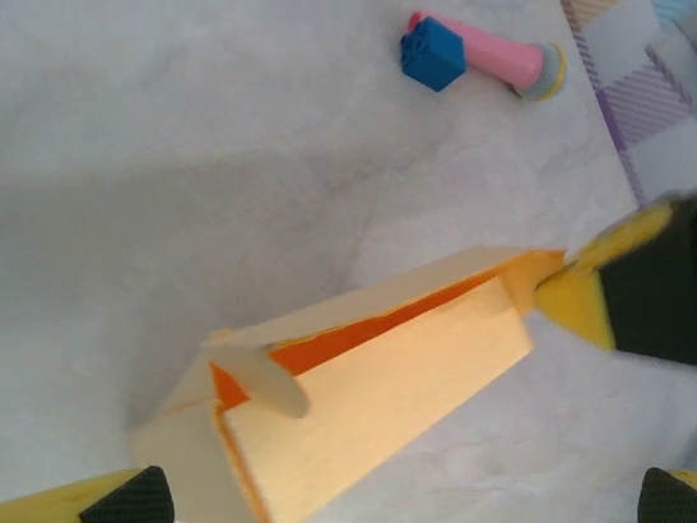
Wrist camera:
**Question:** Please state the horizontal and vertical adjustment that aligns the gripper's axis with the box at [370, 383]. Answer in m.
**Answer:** Left: 0.011m, down: 0.027m

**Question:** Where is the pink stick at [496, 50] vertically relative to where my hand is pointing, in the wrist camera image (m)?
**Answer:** Up: 0.084m

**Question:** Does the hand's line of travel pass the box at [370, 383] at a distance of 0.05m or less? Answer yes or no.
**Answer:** Yes

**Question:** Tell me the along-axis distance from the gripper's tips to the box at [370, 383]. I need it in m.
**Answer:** 0.076m

